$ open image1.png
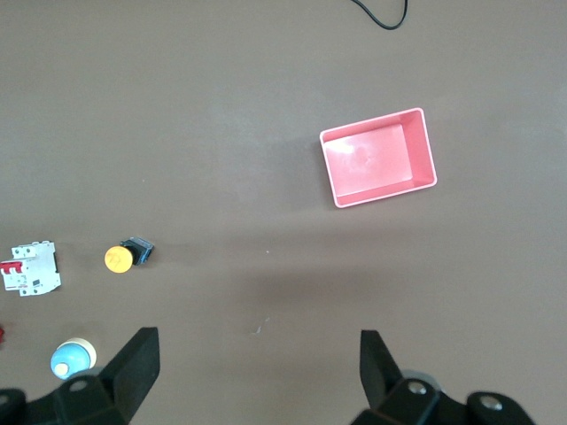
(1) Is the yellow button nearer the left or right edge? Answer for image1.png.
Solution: left
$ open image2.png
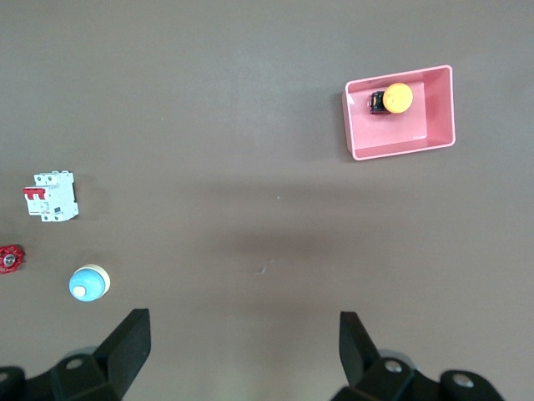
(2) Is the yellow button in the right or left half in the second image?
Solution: right
